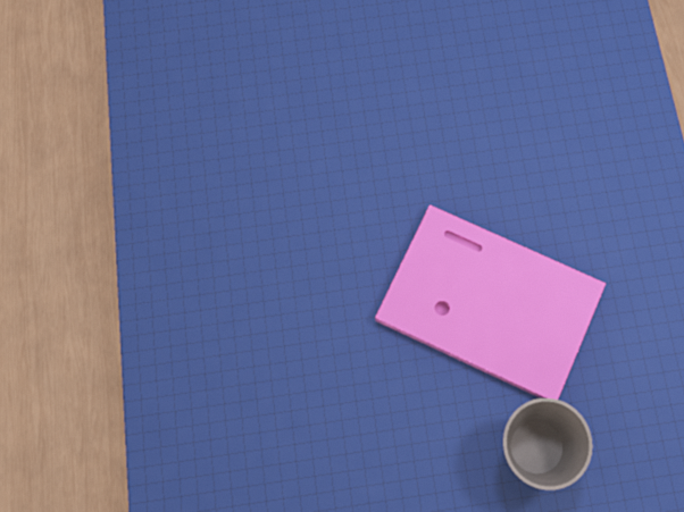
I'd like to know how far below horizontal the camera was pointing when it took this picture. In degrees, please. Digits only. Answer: 75
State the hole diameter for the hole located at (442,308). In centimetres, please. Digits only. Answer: 1.7
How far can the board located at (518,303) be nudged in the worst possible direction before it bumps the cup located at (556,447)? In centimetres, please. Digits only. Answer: 1.6
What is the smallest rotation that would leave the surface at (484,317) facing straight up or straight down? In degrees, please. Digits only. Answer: 0
